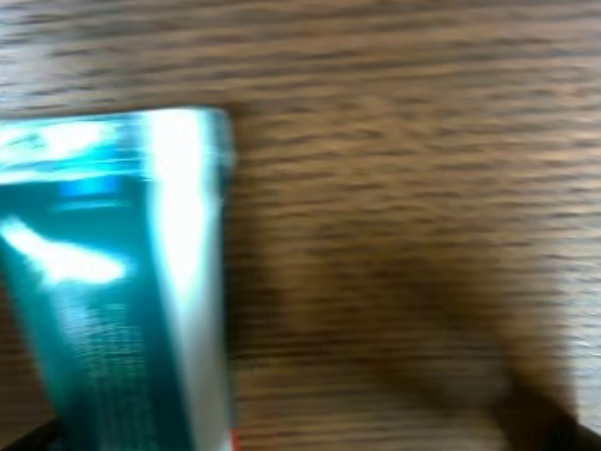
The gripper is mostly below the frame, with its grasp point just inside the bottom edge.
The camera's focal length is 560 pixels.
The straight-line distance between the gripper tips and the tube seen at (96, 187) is 5.7 cm.
